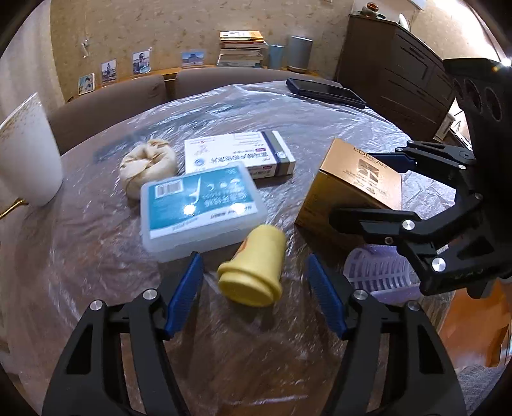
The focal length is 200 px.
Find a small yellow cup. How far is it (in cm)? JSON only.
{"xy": [252, 272], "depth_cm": 9.0}
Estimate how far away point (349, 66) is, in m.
0.90
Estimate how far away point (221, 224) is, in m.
0.11
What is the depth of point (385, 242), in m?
0.09
